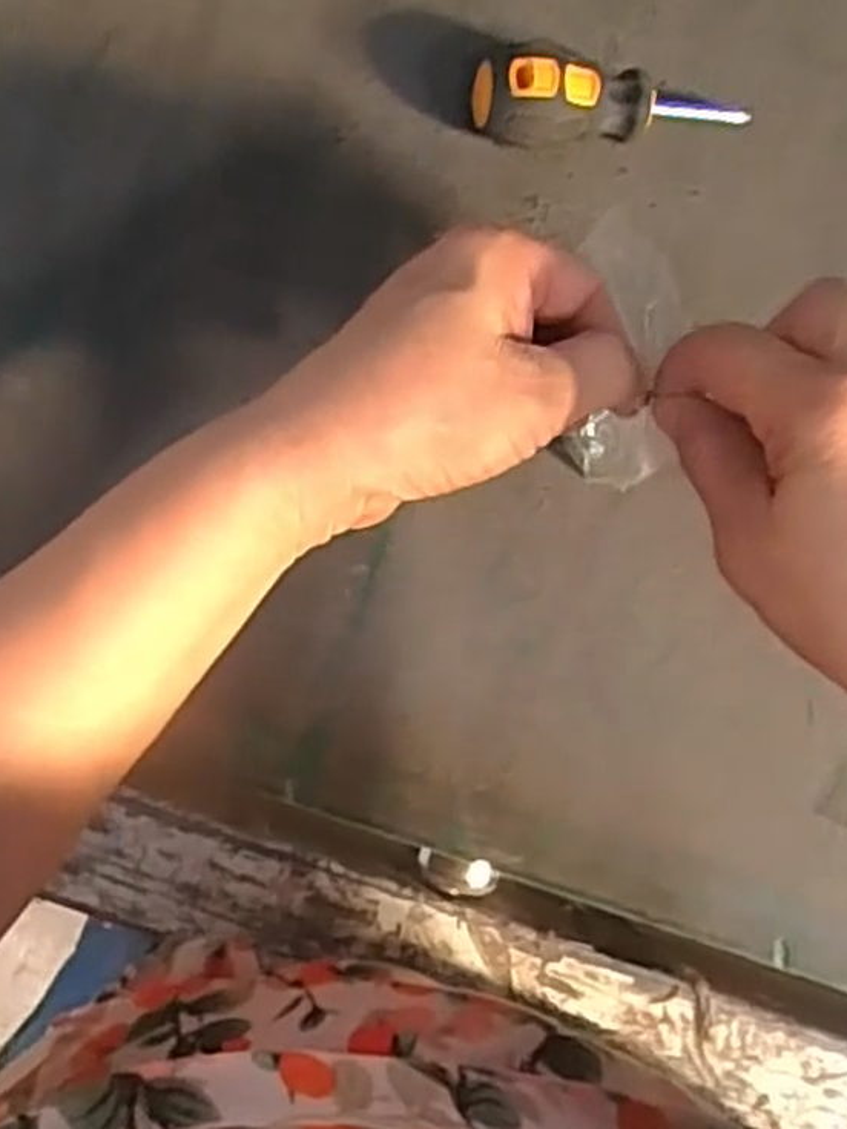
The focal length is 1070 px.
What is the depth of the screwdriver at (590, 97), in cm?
38.3
